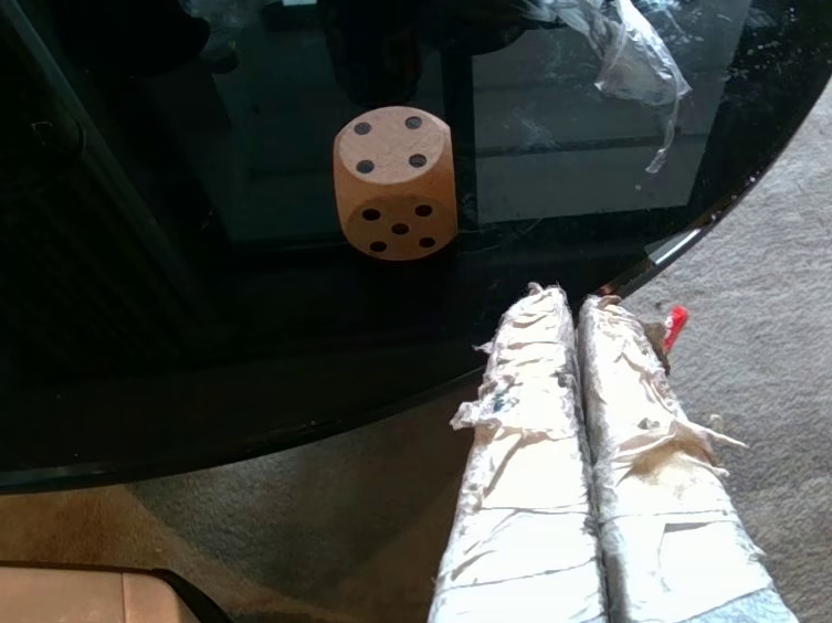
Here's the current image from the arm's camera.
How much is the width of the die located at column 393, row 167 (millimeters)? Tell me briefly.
Edge to edge, the die located at column 393, row 167 spans 49 mm.
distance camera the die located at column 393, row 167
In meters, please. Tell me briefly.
The z-distance from the camera to the die located at column 393, row 167 is 0.285 m.
